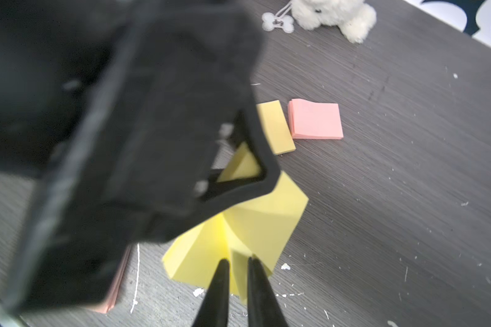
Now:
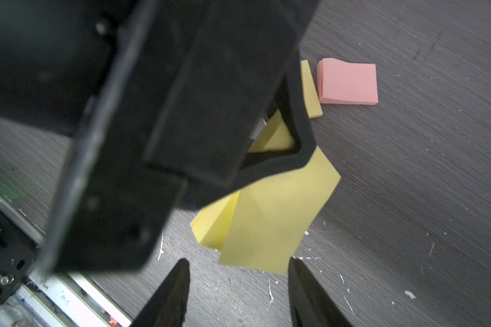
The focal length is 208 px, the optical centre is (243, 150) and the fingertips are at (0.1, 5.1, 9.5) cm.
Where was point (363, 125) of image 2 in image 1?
[333, 158]
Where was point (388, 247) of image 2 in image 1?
[367, 276]
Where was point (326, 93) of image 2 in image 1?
[297, 129]
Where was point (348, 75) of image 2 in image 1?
[315, 113]
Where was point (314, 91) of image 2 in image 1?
[286, 128]
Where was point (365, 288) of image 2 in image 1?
[349, 323]
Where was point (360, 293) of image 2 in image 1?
out of view
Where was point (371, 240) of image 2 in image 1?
[350, 270]
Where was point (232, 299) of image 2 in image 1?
out of view
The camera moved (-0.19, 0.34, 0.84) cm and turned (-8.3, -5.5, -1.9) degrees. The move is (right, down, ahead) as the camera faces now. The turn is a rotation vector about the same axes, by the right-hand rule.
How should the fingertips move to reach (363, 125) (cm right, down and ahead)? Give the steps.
In image 1: (333, 158)
Lens distortion: small
With the camera's turn undone = (333, 158) rotated by (8.3, 5.5, 1.9) degrees = (358, 131)
Parallax in y = 131 - 125 = 6 px, too small to triangulate
Estimated depth: about 27.1 cm
Right of the camera: about 15.8 cm
Down from the camera: about -3.1 cm
Offset = (right, down, depth) - fingertips = (15.8, -3.1, 27.1) - (0.1, 5.1, 9.5) = (15.7, -8.2, 17.6) cm
Between the fingers? no
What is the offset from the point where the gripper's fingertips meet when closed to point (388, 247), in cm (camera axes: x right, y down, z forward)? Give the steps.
In image 1: (367, 276)
Lens distortion: small
With the camera's turn undone = (367, 276) rotated by (8.3, 5.5, 1.9) degrees = (381, 248)
Parallax in x = 381 - 388 = -7 px, too small to triangulate
Estimated depth: about 24.7 cm
Right of the camera: about 17.4 cm
Down from the camera: about 10.8 cm
Offset = (right, down, depth) - fingertips = (17.4, 10.8, 24.7) - (0.1, 5.1, 9.5) = (17.3, 5.7, 15.2) cm
Between the fingers? no
